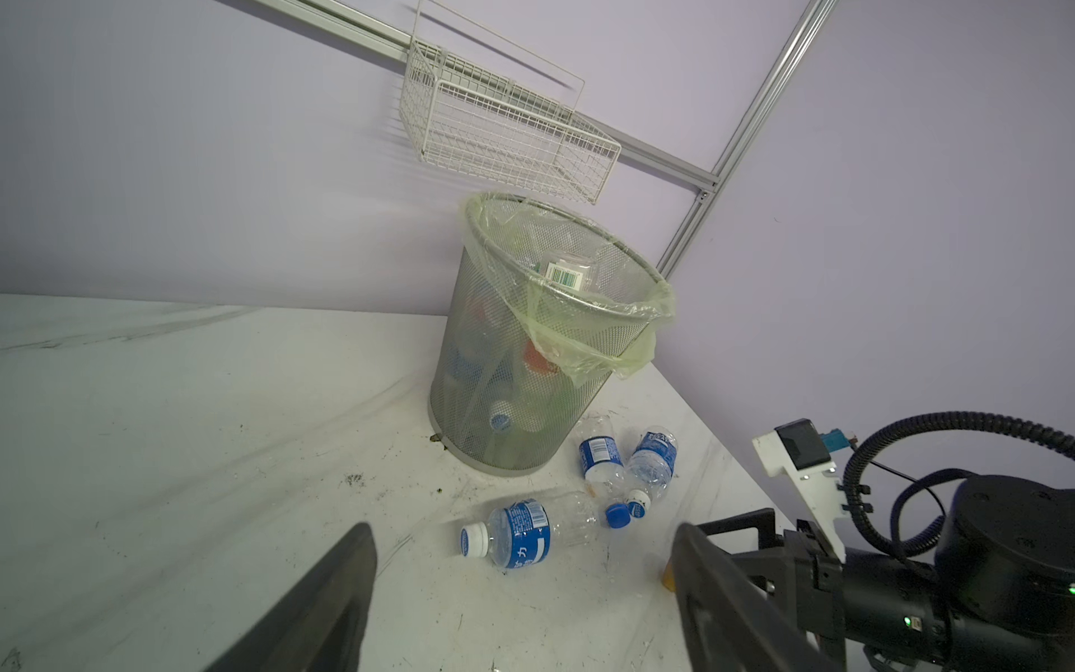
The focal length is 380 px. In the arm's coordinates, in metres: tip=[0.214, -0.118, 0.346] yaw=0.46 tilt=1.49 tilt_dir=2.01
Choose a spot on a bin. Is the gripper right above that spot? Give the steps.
Bin: pixel (494, 326)
Going straight down, the gripper lands: below the image
Error right in the image ≈ 0.013 m
Error up in the image ≈ 0.306 m
Image right, in the arm's axes = (cos(yaw), sin(yaw)) = (cos(0.46), sin(0.46)) = (0.896, 0.444)
Image up, in the arm's axes = (-sin(yaw), cos(yaw)) = (-0.444, 0.896)
Move = error right · image right + error up · image up = 0.013 · (0.896, 0.444) + 0.306 · (-0.444, 0.896) = (-0.124, 0.280) m
New position = tip + move = (0.214, -0.118) + (-0.124, 0.280) = (0.090, 0.162) m
Length of the move = √((-0.124)² + 0.280²) = 0.306 m
Lined up (within 0.02 m)? 0.306 ≥ 0.02, so no
